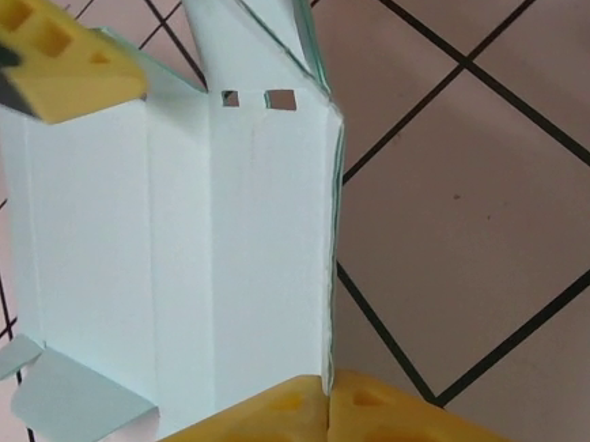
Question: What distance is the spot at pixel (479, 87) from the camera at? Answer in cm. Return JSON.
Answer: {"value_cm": 22.1}

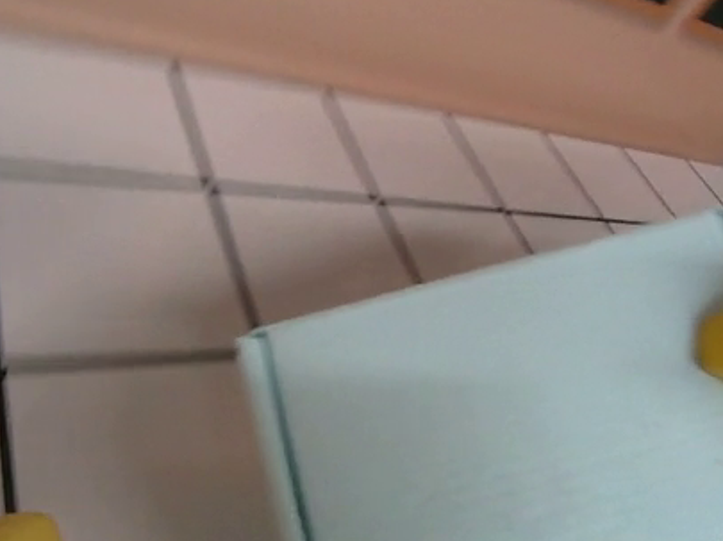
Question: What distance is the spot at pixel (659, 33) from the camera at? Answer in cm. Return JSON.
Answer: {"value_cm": 57.4}

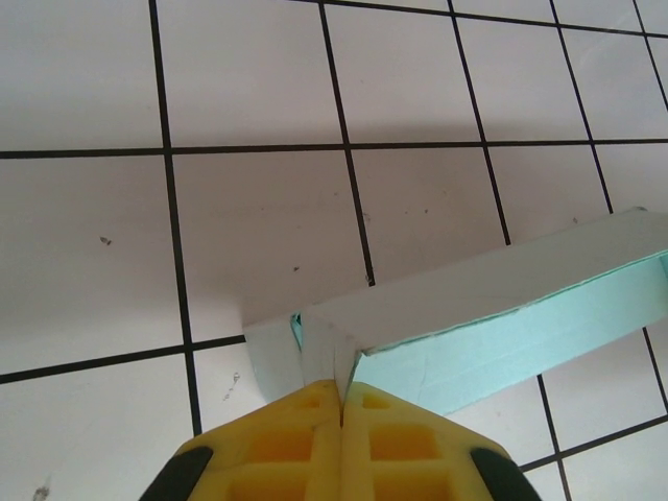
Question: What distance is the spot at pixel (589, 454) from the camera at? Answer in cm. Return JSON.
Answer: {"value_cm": 25.2}

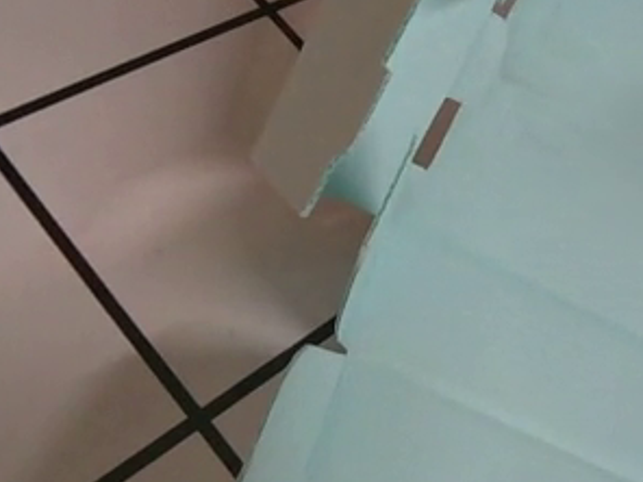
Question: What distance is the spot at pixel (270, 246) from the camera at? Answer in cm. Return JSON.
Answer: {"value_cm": 24.1}

